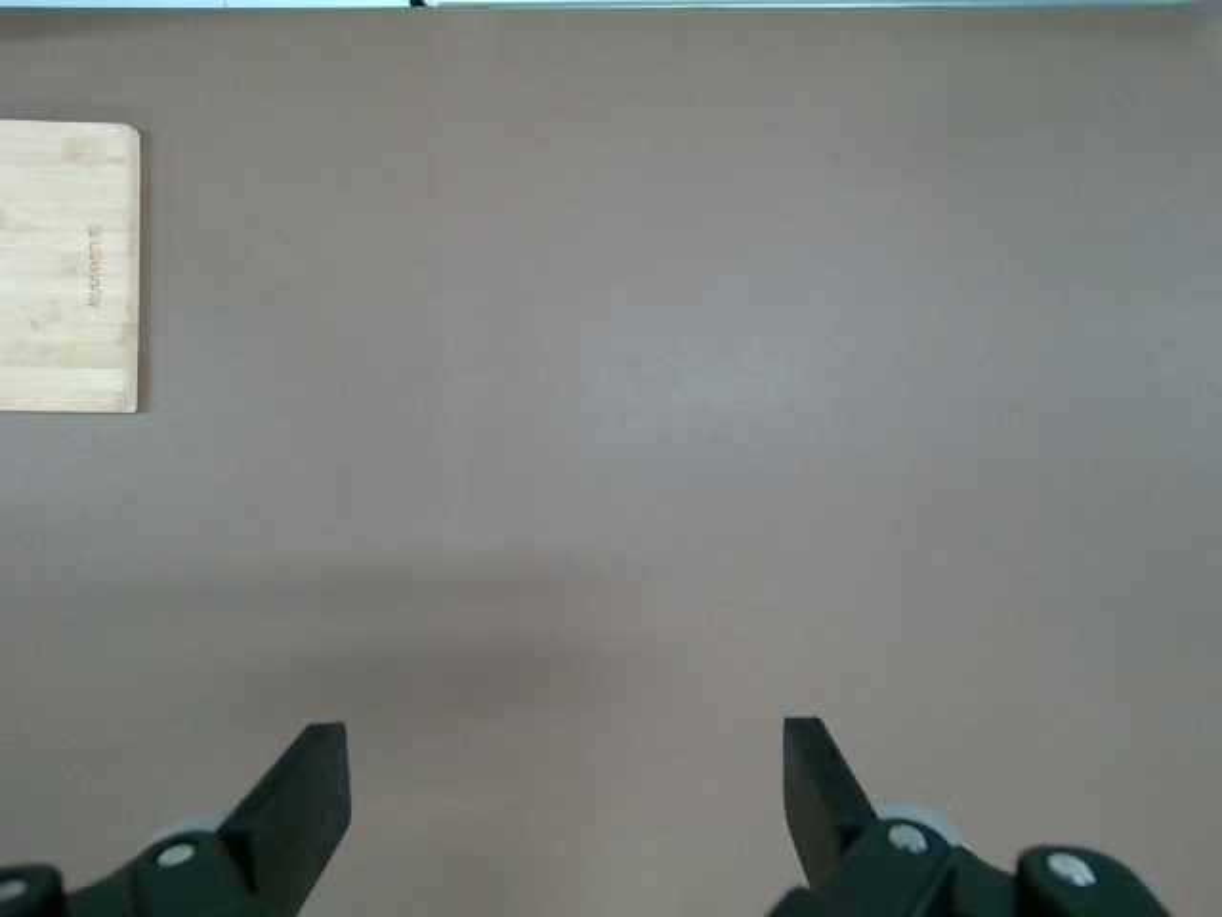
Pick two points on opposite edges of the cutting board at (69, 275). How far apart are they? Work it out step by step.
Real size ≈ 23.9 cm
Edge pixels: (69, 123), (69, 411)
Apparent size = 411 - 123 = 288 px
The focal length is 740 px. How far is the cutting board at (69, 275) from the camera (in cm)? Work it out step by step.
Depth = focal length · real size / apparent size = 740 · 23.9 / 288 = 61.4 cm
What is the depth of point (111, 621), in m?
0.628
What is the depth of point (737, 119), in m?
0.634
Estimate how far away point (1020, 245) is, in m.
0.639
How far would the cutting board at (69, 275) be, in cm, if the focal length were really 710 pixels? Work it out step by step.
Depth = focal length · real size / apparent size = 710 · 23.9 / 288 = 58.9 cm
